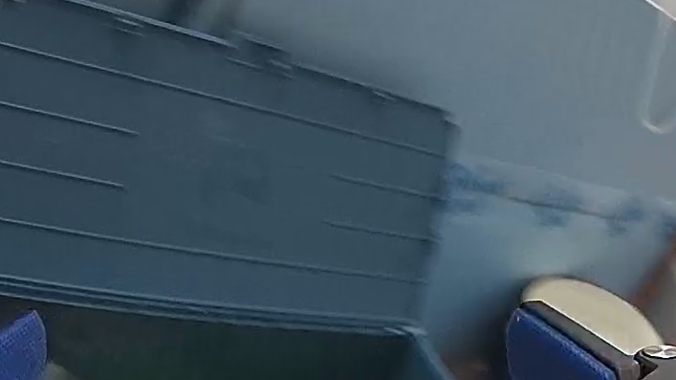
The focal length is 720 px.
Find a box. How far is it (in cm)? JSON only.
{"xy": [215, 220], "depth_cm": 26.6}
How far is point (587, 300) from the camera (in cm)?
45.4
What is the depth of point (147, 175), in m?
0.252
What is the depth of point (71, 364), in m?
0.253
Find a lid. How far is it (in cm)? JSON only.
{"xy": [135, 160], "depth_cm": 24.9}
